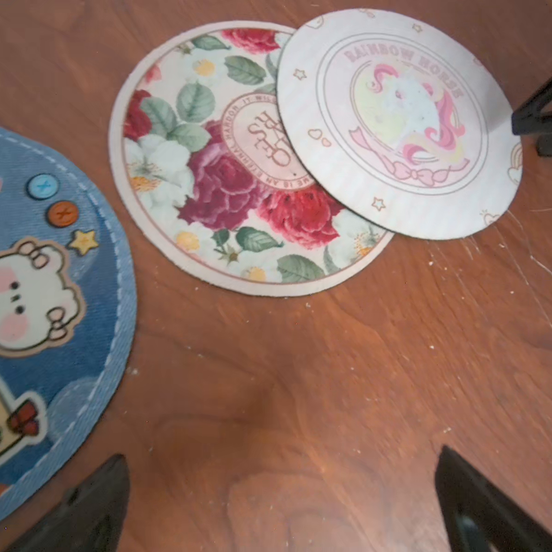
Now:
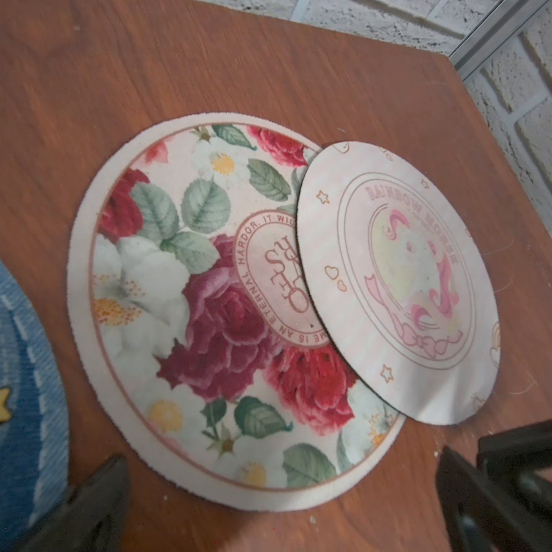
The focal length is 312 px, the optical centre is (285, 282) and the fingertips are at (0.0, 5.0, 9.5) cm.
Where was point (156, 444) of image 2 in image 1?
[184, 257]
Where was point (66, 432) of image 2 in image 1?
[129, 251]
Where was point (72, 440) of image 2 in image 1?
[133, 255]
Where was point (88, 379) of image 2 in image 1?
[135, 223]
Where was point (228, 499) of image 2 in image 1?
[238, 288]
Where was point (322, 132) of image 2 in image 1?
[294, 14]
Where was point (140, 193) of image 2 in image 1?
[146, 105]
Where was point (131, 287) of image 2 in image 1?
[151, 167]
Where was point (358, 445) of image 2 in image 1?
[344, 255]
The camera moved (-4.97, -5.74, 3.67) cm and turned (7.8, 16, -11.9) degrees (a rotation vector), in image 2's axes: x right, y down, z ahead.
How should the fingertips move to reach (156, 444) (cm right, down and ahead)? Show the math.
In image 1: (184, 257)
Lens distortion: small
Corrected for the turn = (184, 257) rotated by (-7.8, -16, 11.9) degrees = (81, 266)
Disparity in y = 266 - 444 = -178 px
Pixels from centre = 266 - 282 = -16 px
Depth = (focal length · move down - pixels from centre · move ahead) / disparity = (312 · (-5.74) - (-16) · 3.67) / (-178) = (-1790.88 - (-58.72)) / (-178) = -1732.16 / (-178) = 9.7 cm
Right of the camera ≈ -4.0 cm
Down from the camera ≈ 4.7 cm
From the fingertips = (right, down, depth) - fingertips = (-4.0, 4.7, 9.7) - (0.0, 5.0, 9.5) = (-4.0, -0.3, 0.2) cm
If I closed now, would that point be between the fingertips? maybe
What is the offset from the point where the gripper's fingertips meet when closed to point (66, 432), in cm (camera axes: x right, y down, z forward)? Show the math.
In image 1: (129, 251)
Lens distortion: small
Corrected for the turn = (129, 251) rotated by (-7.8, -16, 11.9) degrees = (10, 244)
Disparity in y = 244 - 432 = -188 px
Pixels from centre = 244 - 282 = -38 px
Depth = (focal length · move down - pixels from centre · move ahead) / disparity = (312 · (-5.74) - (-38) · 3.67) / (-188) = (-1790.88 - (-139.46)) / (-188) = -1651.42 / (-188) = 8.8 cm
Right of the camera ≈ -6.2 cm
Down from the camera ≈ 4.0 cm
From the fingertips = (right, down, depth) - fingertips = (-6.2, 4.0, 8.8) - (0.0, 5.0, 9.5) = (-6.2, -1.0, -0.7) cm
If I closed now, would that point be between the fingertips? no
